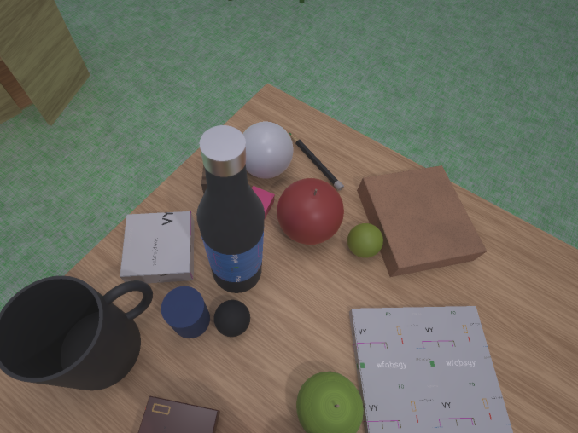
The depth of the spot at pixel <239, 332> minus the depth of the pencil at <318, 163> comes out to -14.1 cm.
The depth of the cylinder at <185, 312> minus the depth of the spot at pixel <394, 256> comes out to -7.9 cm.
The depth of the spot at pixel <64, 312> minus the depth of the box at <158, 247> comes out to -5.7 cm.
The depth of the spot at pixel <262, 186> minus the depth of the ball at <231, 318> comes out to 13.1 cm.
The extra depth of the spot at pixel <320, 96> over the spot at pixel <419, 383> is 125.4 cm.
